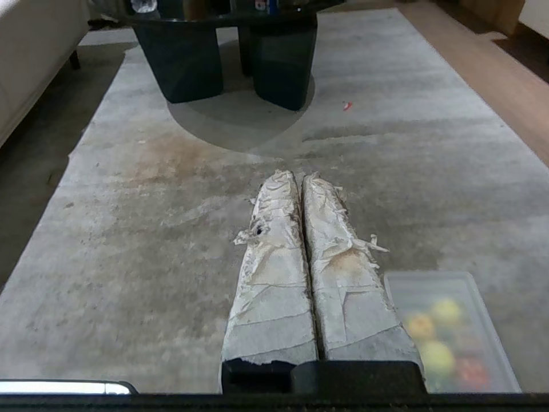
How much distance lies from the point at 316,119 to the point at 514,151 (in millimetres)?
653

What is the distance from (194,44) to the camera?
132.3 cm

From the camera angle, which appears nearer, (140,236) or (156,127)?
(140,236)

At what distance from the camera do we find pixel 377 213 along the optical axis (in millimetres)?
1014

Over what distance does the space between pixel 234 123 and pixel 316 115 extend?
1.003 ft

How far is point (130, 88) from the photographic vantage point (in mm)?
1593

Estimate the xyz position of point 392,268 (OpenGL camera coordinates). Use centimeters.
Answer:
(27.8, -14.9, -88.6)

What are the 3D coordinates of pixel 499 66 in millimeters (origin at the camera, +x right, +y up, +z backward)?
(973, 606, -1616)

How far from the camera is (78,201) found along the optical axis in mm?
1098

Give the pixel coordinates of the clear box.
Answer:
(448, 328)

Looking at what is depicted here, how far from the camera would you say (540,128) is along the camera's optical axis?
50.58 inches

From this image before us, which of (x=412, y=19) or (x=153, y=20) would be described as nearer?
(x=153, y=20)

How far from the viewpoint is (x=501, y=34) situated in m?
1.845

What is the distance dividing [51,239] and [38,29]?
0.811 metres

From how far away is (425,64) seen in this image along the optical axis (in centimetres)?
164.7

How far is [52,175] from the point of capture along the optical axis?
1.188 metres

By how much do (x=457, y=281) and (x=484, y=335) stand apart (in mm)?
116

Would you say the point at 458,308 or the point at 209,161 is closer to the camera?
the point at 458,308
